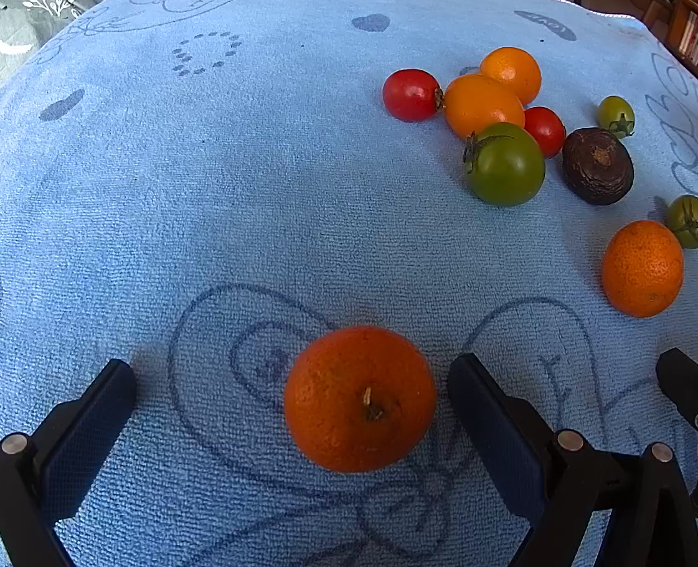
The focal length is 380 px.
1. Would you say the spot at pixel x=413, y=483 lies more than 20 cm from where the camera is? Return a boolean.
False
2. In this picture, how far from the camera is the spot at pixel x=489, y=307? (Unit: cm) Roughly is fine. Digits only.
13
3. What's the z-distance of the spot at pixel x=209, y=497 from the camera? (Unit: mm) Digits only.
91
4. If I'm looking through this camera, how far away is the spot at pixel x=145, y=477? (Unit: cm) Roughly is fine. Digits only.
9
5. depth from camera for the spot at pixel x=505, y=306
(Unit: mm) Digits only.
132
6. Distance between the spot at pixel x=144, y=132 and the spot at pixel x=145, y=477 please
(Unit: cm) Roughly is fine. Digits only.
16
